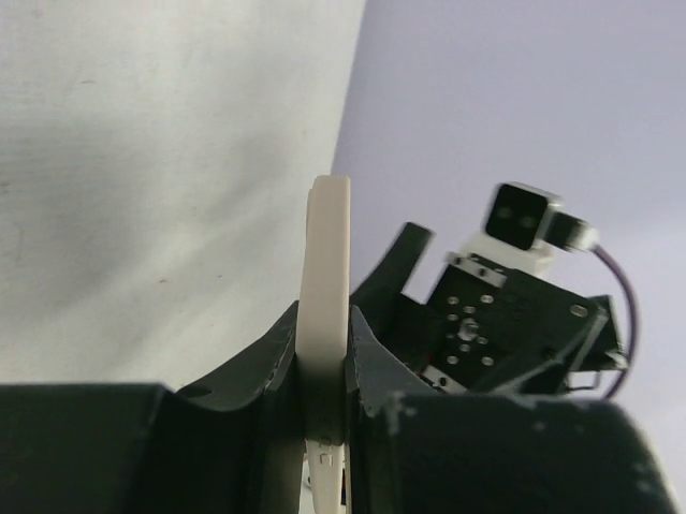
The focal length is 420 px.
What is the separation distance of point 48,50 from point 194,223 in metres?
0.161

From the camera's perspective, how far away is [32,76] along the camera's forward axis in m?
0.160

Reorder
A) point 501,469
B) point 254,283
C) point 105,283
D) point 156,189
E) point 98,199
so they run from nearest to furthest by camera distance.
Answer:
point 501,469 < point 98,199 < point 105,283 < point 156,189 < point 254,283

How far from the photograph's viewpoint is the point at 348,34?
57.6 centimetres

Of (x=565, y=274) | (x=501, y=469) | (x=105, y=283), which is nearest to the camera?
(x=501, y=469)

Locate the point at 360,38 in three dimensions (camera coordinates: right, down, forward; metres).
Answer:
(0.027, -0.351, 0.676)

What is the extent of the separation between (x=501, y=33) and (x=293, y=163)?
39.6 centimetres

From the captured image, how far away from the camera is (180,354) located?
13.83 inches

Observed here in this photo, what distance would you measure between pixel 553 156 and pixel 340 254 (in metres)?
0.676

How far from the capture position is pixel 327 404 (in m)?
0.102

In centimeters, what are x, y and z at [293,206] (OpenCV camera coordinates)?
(-6.5, -6.6, 55.3)

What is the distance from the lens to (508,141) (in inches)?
26.80

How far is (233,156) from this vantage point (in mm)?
346

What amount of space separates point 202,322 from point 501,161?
0.543 meters

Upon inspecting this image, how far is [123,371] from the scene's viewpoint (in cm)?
27.7

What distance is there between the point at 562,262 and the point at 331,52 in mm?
511

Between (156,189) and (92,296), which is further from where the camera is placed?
(156,189)

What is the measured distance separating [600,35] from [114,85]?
0.675 m

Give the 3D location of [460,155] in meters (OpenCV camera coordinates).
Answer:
(0.194, -0.169, 0.703)

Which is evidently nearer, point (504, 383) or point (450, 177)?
point (504, 383)

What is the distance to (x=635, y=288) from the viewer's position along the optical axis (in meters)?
0.715

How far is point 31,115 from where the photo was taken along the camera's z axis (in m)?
0.164
